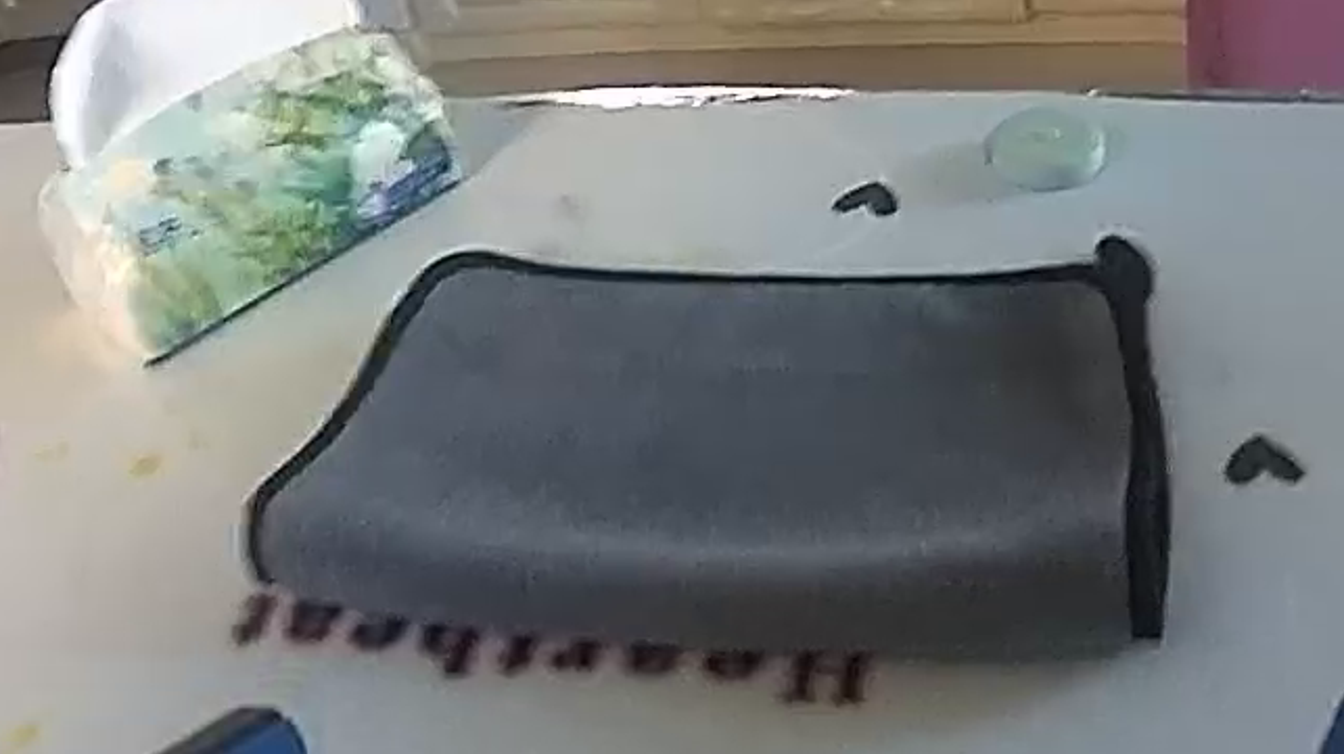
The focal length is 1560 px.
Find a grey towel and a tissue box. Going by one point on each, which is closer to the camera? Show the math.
Grey towel: pixel (924, 466), depth ≈ 52.2 cm
Tissue box: pixel (310, 145), depth ≈ 65.7 cm
Depths: 52.2 < 65.7
Answer: grey towel
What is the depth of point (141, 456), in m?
0.590
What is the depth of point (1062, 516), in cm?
47.5
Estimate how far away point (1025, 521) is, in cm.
47.8
